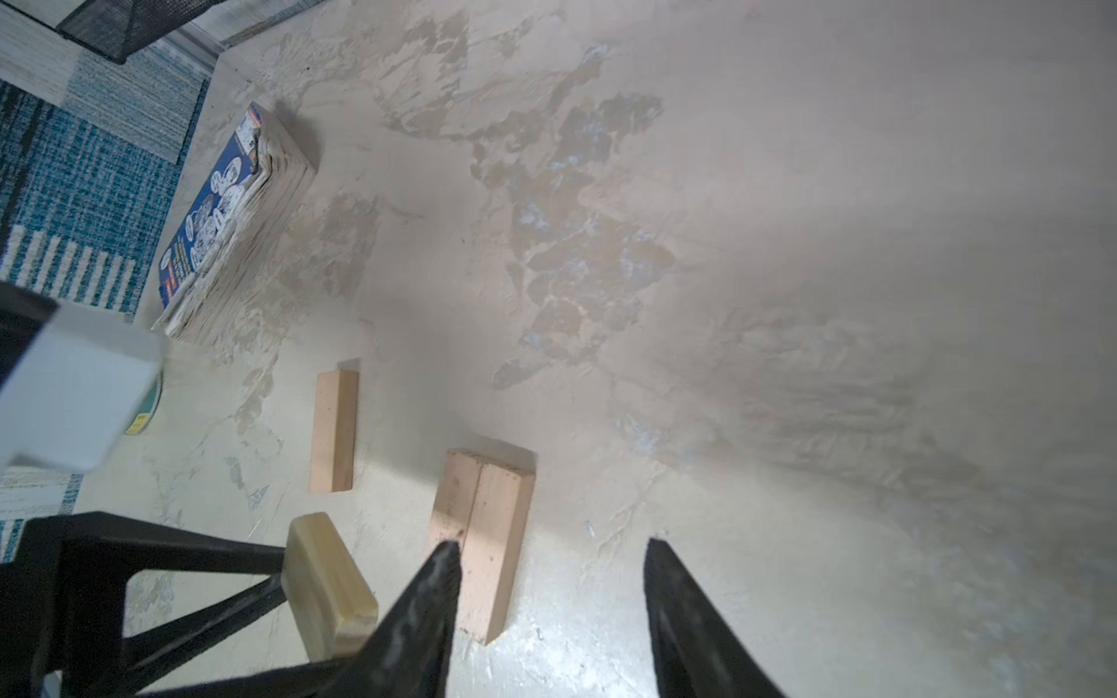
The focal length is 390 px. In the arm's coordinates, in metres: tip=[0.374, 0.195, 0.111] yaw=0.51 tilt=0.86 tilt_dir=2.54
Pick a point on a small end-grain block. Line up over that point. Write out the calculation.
Small end-grain block: at (498, 519)
Spot straight below the gripper: (646, 519)
Offset right in the image ≈ -0.070 m
Offset up in the image ≈ -0.002 m
Image right, in the arm's axes = (cos(yaw), sin(yaw)) = (cos(0.51), sin(0.51)) = (0.873, 0.488)
Image up, in the arm's axes = (-sin(yaw), cos(yaw)) = (-0.488, 0.873)
Move = offset right × image right + offset up × image up = -0.070 × (0.873, 0.488) + (-0.002) × (-0.488, 0.873) = (-0.060, -0.036) m
New position = tip + move = (0.374, 0.195) + (-0.060, -0.036) = (0.314, 0.159) m
Length of the move = √((-0.060)² + (-0.036)²) = 0.070 m
Lined up to begin with (within 0.02 m)? 0.070 ≥ 0.02, so no
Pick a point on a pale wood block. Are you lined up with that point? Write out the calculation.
Pale wood block: at (335, 398)
Spot straight below the gripper: (646, 519)
Offset right in the image ≈ -0.201 m
Offset up in the image ≈ 0.062 m
Image right, in the arm's axes = (cos(yaw), sin(yaw)) = (cos(0.51), sin(0.51)) = (0.873, 0.488)
Image up, in the arm's axes = (-sin(yaw), cos(yaw)) = (-0.488, 0.873)
Move = offset right × image right + offset up × image up = -0.201 × (0.873, 0.488) + 0.062 × (-0.488, 0.873) = (-0.206, -0.044) m
New position = tip + move = (0.374, 0.195) + (-0.206, -0.044) = (0.168, 0.151) m
Length of the move = √((-0.206)² + (-0.044)²) = 0.211 m
Lined up (within 0.02 m)? 0.211 ≥ 0.02, so no
